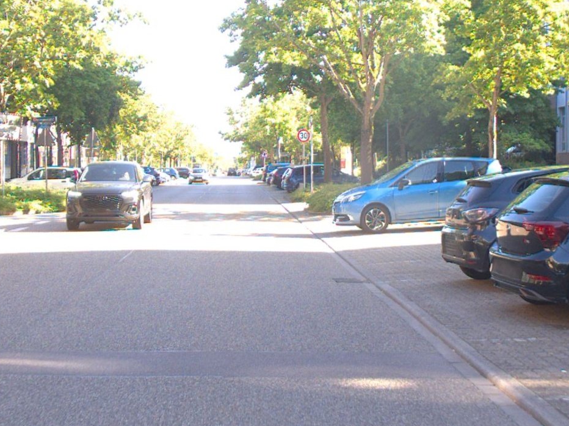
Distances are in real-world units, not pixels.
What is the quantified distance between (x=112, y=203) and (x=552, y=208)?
1643 cm

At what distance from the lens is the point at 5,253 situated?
18.2m

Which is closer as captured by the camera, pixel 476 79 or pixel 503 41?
pixel 503 41

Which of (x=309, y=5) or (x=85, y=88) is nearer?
(x=309, y=5)

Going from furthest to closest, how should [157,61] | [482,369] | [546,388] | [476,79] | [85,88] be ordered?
1. [85,88]
2. [157,61]
3. [476,79]
4. [482,369]
5. [546,388]

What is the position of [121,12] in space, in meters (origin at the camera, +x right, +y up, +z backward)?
(-6.51, 7.62, -38.80)

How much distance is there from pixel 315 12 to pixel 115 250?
2322cm

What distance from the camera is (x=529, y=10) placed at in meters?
30.6

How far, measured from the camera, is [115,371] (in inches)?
300

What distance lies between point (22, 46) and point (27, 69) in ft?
25.9

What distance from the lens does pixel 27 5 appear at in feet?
131

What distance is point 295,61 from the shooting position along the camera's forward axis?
39.7 metres

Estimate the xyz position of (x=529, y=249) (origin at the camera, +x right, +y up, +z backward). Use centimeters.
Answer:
(242, -34, -982)

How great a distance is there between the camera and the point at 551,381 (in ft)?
23.8

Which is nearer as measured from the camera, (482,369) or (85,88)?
(482,369)

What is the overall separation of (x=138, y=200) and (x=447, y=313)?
602 inches

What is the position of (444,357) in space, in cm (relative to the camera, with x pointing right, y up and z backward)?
(134, -115, -836)

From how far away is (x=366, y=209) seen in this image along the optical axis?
76.1ft

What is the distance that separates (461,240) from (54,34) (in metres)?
23.8

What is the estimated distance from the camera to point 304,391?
6.97 m

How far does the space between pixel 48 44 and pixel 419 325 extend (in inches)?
1126

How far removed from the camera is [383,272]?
15062mm

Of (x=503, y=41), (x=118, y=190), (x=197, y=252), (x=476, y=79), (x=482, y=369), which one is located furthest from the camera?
(x=476, y=79)
